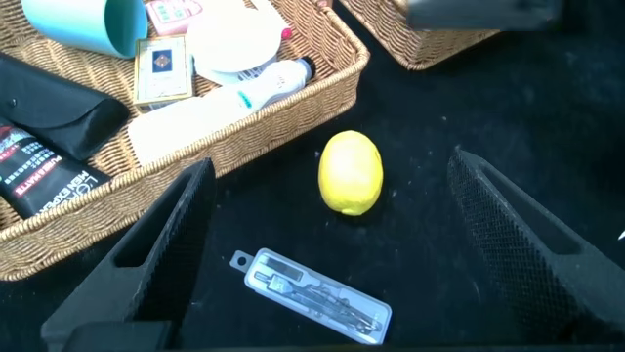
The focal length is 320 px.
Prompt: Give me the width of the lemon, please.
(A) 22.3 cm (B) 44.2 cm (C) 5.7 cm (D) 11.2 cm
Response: C

